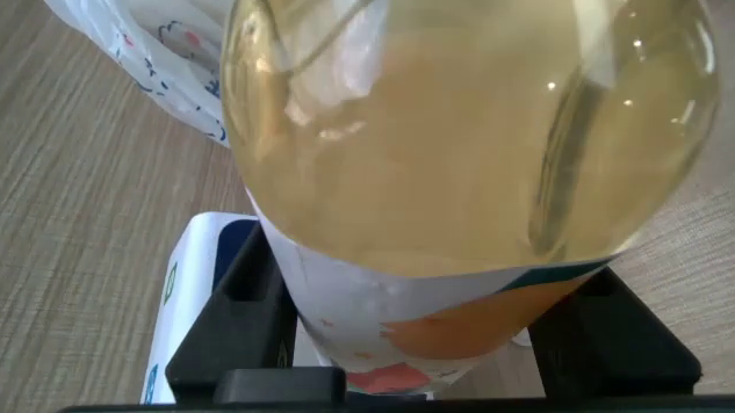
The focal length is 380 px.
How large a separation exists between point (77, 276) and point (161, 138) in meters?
0.097

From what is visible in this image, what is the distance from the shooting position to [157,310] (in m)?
0.183

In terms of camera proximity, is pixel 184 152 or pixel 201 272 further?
pixel 184 152

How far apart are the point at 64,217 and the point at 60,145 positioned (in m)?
0.045

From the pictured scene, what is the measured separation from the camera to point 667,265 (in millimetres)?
301

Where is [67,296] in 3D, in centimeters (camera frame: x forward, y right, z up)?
(16.8, -13.4, -4.0)

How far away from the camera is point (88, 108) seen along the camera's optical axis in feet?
0.721

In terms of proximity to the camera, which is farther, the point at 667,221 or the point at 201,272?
the point at 667,221

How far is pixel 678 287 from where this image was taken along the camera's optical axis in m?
0.292

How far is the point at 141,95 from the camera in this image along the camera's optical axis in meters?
0.243

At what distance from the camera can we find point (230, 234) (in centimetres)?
15.9

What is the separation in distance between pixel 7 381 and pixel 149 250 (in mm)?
72

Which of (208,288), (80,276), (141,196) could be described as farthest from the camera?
(141,196)

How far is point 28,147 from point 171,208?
73 mm

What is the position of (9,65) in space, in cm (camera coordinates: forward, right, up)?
(21.1, -20.1, 7.9)

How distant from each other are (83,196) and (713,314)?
0.412 m

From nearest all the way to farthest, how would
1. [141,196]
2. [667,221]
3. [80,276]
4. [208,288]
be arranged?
1. [208,288]
2. [80,276]
3. [141,196]
4. [667,221]

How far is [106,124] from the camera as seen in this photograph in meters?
0.220

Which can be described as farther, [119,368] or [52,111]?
[52,111]

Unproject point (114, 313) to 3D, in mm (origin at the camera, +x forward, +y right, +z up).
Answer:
(173, -116, -49)

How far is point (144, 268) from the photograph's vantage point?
0.190 metres

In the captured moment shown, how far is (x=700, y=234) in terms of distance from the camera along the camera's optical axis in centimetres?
28.5
